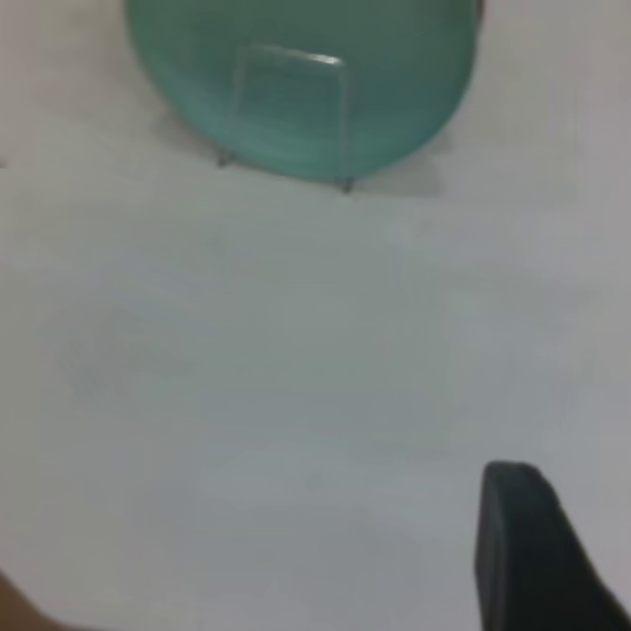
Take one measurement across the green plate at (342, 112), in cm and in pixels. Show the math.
Actual span ≈ 19.1 cm
Edges: (161, 90), (464, 90)
Span in pixels = 464 - 161 = 303 px
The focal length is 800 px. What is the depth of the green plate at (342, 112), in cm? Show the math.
Depth = focal length × actual span / span in pixels = 800 × 19.1 / 303 = 50.4 cm
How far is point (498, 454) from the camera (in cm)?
44.6
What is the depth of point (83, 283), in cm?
48.5
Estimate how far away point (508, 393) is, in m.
0.464
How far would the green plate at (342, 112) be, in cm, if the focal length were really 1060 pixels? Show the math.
Depth = focal length × actual span / span in pixels = 1060 × 19.1 / 303 = 66.8 cm
